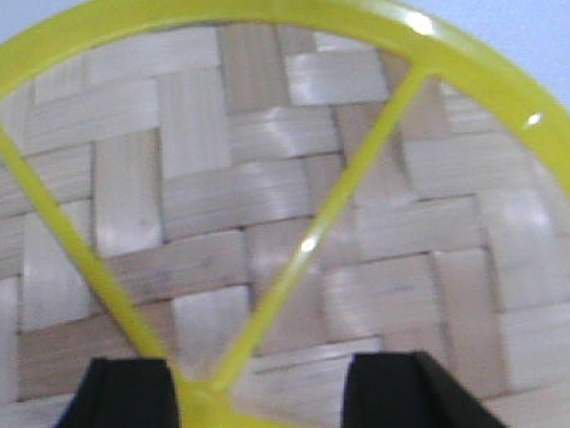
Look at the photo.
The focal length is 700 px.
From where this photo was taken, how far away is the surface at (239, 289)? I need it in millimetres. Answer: 145 mm
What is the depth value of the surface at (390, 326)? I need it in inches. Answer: 5.8 in
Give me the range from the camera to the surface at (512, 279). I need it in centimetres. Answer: 15.3 cm
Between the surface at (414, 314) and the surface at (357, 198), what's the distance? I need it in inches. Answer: 1.1 in
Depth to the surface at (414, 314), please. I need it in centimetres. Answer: 14.8 cm
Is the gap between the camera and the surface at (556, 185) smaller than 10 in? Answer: Yes
